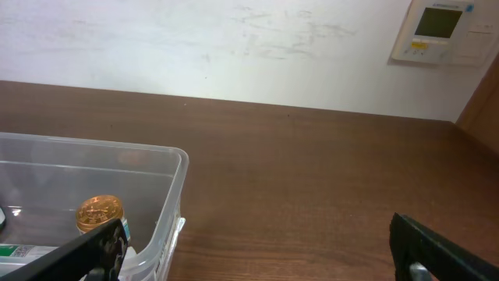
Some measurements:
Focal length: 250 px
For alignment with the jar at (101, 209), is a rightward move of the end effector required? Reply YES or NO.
NO

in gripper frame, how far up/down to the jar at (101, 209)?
8.8 cm down

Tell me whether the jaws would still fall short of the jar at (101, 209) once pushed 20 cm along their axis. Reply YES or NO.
NO

